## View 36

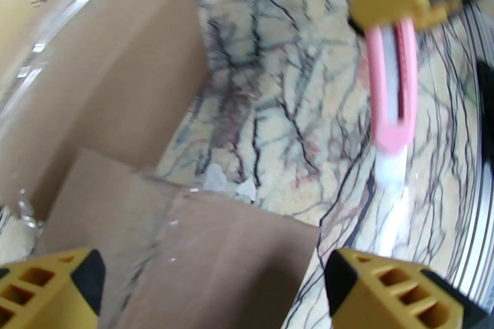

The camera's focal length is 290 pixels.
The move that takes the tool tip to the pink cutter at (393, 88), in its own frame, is 9.4 cm to the right, 4.6 cm up and 4.8 cm forward.
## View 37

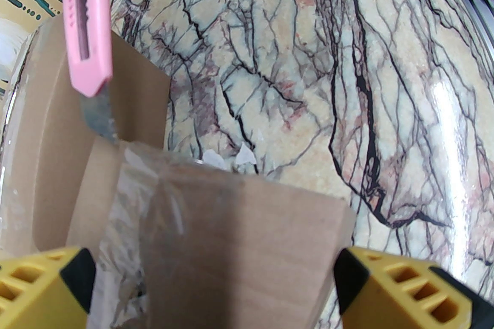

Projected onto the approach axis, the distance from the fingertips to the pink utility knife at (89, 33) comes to 5.8 cm.
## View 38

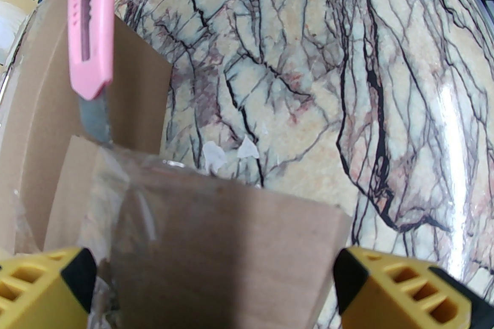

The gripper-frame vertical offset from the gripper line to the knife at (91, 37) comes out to 6.7 cm up.
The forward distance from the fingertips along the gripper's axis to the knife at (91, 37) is 5.2 cm.
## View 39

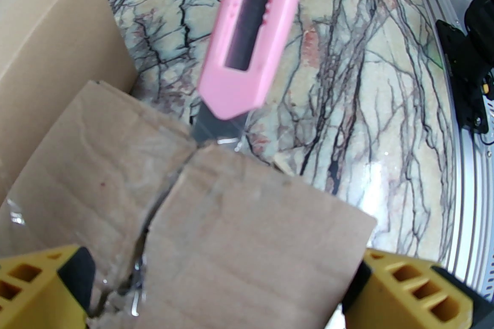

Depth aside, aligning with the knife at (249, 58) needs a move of 1.8 cm to the right and 6.0 cm up.
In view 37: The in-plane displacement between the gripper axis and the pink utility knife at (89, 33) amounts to 4.7 cm to the left and 6.9 cm up.
